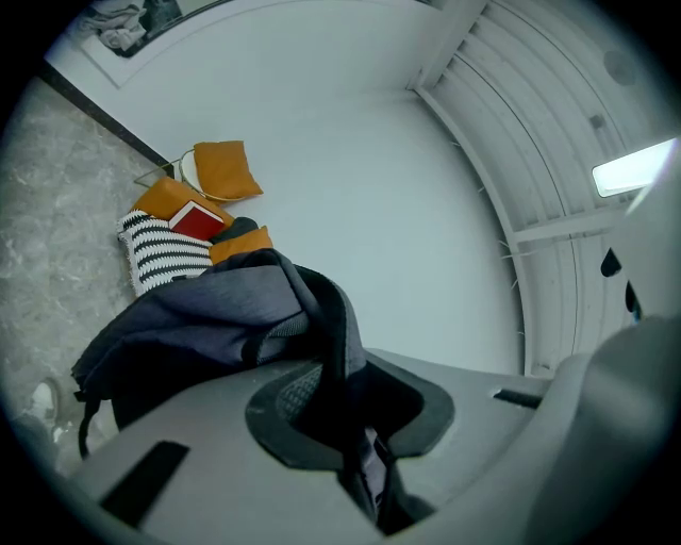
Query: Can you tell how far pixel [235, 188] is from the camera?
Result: ~883 millimetres
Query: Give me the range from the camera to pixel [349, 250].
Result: ~1152 millimetres
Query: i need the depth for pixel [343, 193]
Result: ~1152 millimetres
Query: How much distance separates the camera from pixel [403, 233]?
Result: ~1199 millimetres
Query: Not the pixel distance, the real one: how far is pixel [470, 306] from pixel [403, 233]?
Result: ~966 millimetres
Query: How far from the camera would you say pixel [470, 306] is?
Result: ~1267 millimetres
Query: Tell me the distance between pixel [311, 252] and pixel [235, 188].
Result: ~684 millimetres
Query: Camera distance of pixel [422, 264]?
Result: ~1213 millimetres
